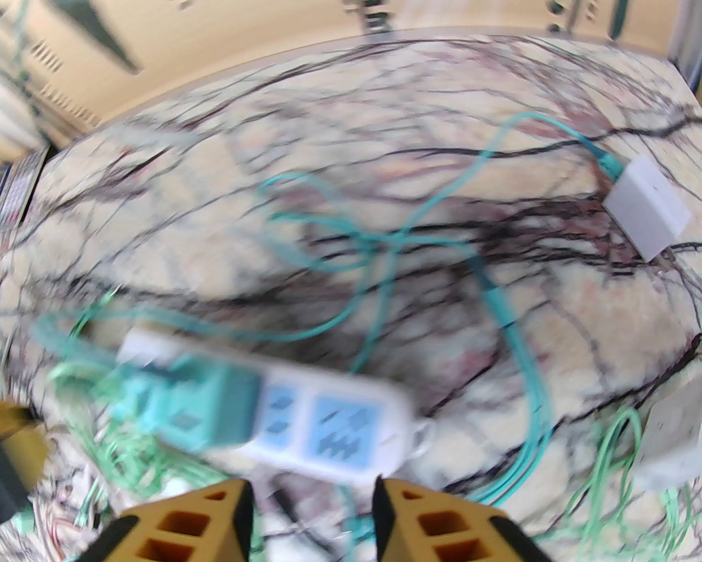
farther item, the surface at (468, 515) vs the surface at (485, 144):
The surface at (485, 144).
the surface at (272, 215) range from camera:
0.249 m.
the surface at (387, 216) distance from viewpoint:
0.223 m.
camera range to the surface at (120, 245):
0.293 m.
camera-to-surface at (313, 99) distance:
0.272 m.
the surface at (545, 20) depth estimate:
0.233 m.
